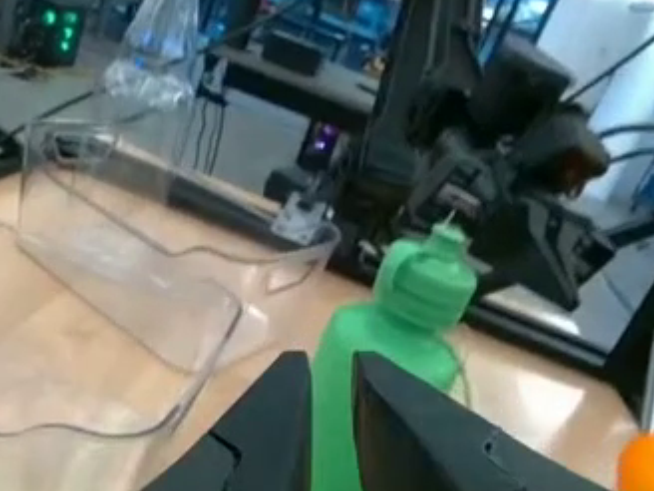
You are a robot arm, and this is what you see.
### Can you tell if the spot at (46, 406) is closer to the camera than the spot at (489, 346)?
Options: No | Yes
Yes

### Report the point-to-point distance between the spot at (559, 486) and the spot at (46, 406).
Options: 381mm | 1420mm | 736mm
381mm

### Let me know whether the spot at (140, 64) is farther from the camera than 300mm.
Options: Yes | No
Yes

### In terms of depth, which comes first from the camera: the spot at (639, 90) or the spot at (419, 46)?
Options: the spot at (639, 90) | the spot at (419, 46)
the spot at (419, 46)

### The spot at (559, 486): less than 30mm from camera?
Options: Yes | No
No

